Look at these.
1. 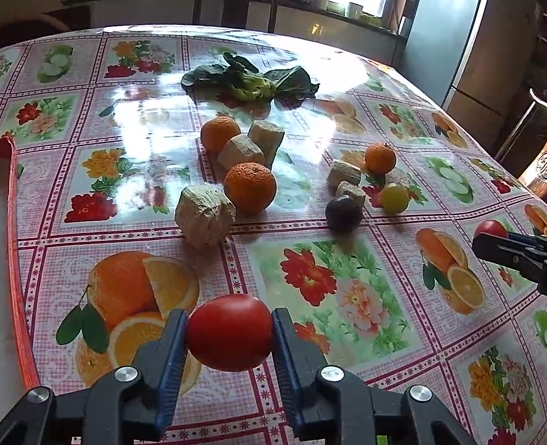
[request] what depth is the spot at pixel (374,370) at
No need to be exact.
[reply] Roughly 6 inches.
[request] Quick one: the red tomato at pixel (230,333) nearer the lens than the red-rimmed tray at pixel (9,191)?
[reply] Yes
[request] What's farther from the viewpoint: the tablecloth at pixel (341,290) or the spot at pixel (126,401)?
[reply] The tablecloth at pixel (341,290) is the more distant one.
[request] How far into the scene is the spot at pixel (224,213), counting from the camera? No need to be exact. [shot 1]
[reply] About 7 inches from the camera.
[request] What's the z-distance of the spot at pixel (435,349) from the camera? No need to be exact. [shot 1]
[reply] Roughly 7 inches from the viewpoint.
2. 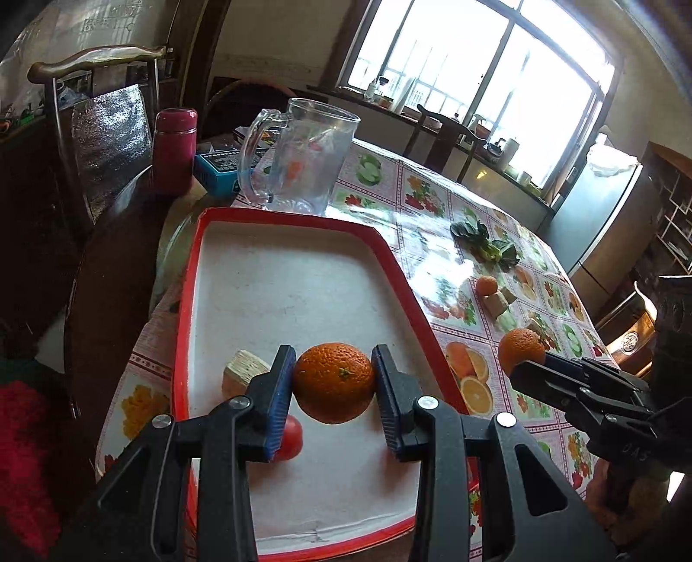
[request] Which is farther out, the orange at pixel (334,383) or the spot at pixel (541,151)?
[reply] That would be the spot at pixel (541,151).
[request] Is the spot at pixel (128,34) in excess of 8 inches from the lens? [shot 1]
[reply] Yes
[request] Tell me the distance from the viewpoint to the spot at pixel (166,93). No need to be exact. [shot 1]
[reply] The depth is 13 inches.
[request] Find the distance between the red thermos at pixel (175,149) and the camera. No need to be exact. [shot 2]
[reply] 12 inches, roughly.
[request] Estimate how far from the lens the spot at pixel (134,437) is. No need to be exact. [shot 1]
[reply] The depth is 2 inches.
